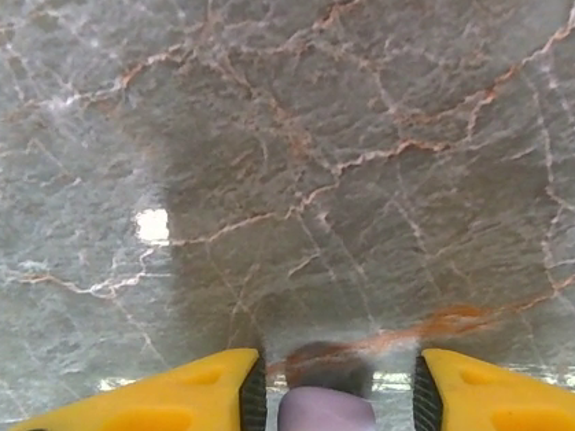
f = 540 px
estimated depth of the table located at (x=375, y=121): 7.2 cm
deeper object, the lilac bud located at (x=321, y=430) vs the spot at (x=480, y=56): The lilac bud located at (x=321, y=430)
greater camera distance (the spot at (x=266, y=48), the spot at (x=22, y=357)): The spot at (x=22, y=357)
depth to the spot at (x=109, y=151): 8.0 cm
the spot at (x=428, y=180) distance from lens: 7.5 cm
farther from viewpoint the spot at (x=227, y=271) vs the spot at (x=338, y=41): The spot at (x=227, y=271)
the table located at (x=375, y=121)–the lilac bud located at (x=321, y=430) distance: 4.8 cm
